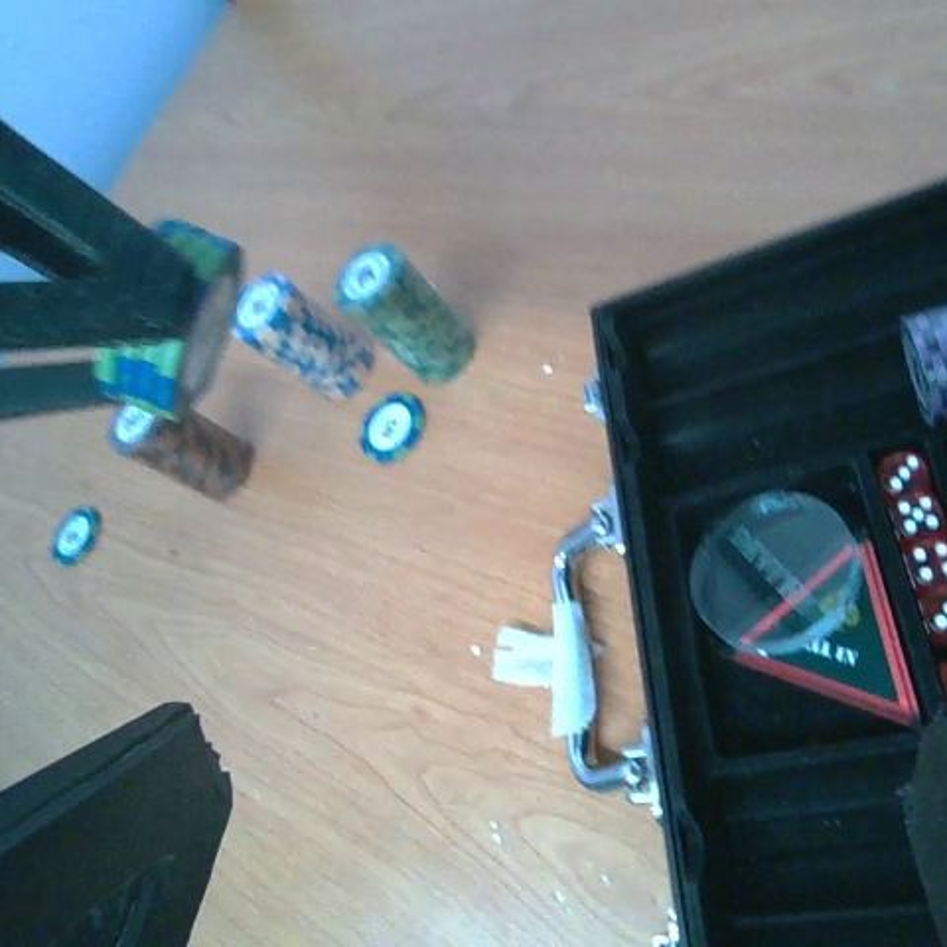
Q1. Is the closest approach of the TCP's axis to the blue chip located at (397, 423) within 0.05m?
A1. No

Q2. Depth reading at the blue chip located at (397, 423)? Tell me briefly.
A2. About 0.410m from the camera.

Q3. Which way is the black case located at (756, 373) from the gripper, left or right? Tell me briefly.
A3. Right.

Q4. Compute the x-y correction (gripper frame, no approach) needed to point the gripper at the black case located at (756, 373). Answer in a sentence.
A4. It's 0.075m right and 0.026m down.

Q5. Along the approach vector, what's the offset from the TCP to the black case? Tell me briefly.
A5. Around 0.223m forward.

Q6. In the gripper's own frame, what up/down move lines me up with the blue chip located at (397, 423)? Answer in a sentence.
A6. The gripper should go 0.083m down.

